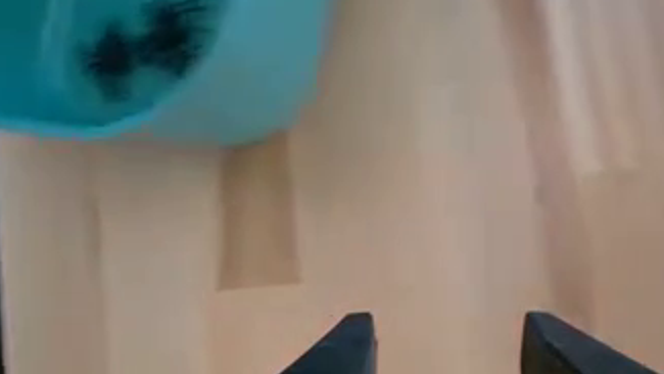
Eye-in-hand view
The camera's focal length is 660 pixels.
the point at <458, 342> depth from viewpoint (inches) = 8.2
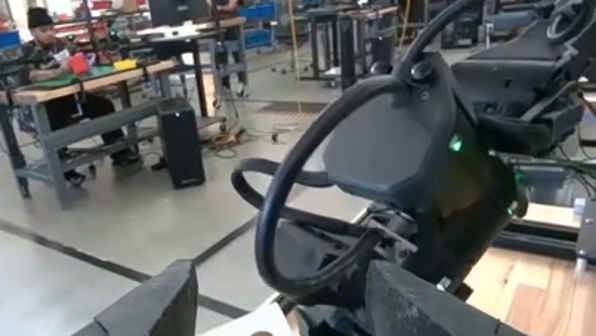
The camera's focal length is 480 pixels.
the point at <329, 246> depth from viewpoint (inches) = 10.2
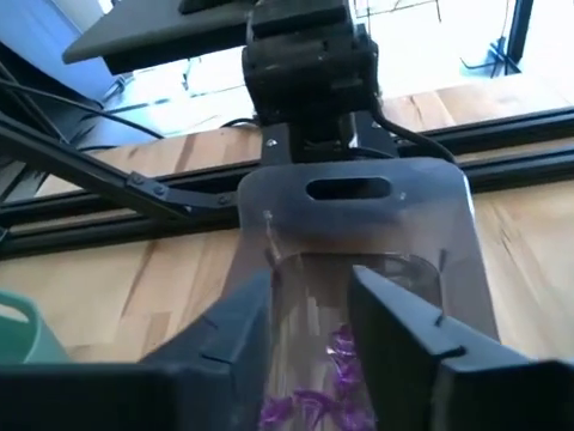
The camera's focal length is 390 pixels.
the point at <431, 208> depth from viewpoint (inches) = 10.1
